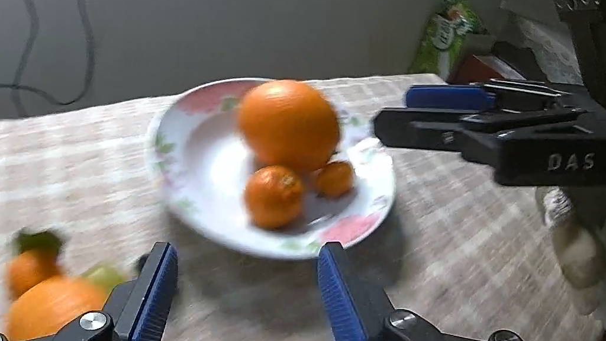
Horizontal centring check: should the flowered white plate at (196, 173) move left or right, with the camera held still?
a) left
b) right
b
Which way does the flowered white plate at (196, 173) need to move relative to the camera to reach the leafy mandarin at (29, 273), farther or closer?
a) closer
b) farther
a
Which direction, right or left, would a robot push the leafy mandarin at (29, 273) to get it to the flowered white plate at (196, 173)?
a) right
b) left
a
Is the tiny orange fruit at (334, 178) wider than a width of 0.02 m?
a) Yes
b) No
a
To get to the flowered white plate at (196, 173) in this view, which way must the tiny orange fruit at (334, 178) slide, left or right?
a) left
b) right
a
